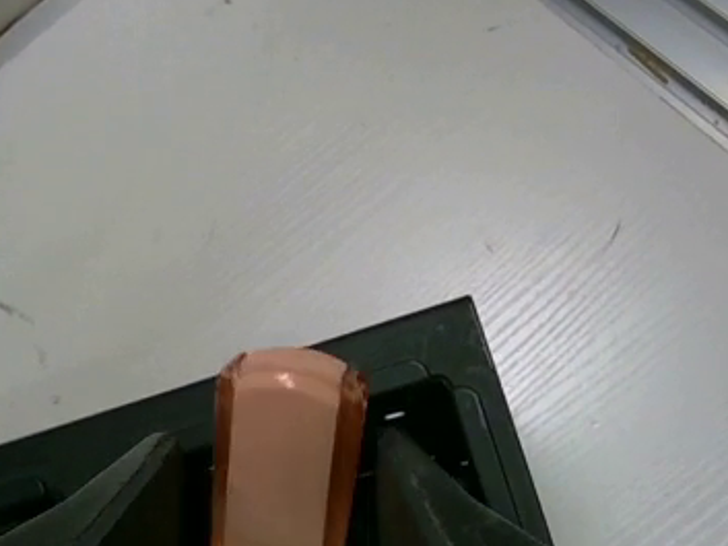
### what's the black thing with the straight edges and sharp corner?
looks like a black plastic tray

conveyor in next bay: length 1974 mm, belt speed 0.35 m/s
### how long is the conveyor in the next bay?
1974 mm

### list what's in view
gripper fingers, pinkish-orange block, black tray, pale tabletop, metal rail

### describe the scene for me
A wrist camera looks down at a pale, scuffed surface with faint grain lines. A black tray-like object sits at the bottom, with a pinkish-orange block between two dark gripper fingers in front of it. Part of a silvery rail or frame shows in the top right corner.

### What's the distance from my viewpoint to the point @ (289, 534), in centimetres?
About 14.0cm from the camera.

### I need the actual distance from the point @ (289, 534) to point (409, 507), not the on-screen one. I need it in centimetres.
roughly 4.1cm

